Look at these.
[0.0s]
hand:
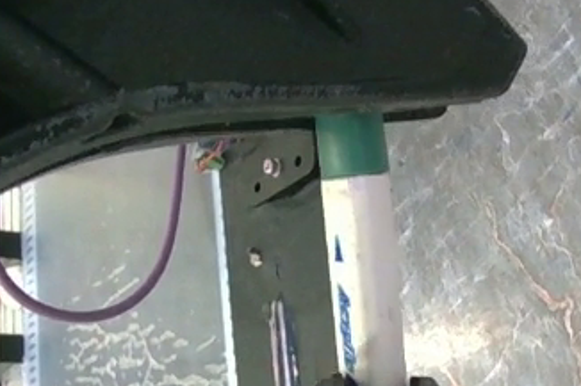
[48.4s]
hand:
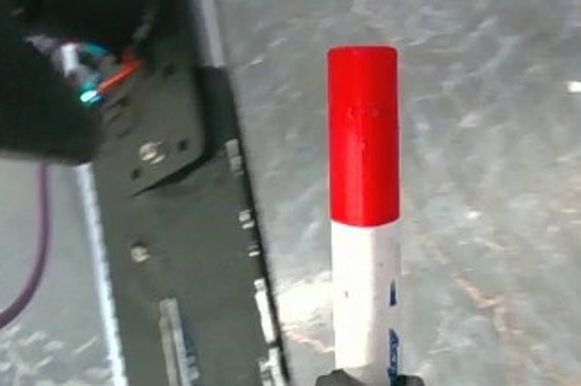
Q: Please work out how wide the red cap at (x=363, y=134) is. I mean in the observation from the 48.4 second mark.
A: I'd estimate 1.2 cm.
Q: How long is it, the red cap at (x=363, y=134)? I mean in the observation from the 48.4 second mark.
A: I'd say 2.9 cm.
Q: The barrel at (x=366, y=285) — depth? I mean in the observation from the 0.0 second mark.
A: The barrel at (x=366, y=285) sits about 13.6 cm away.
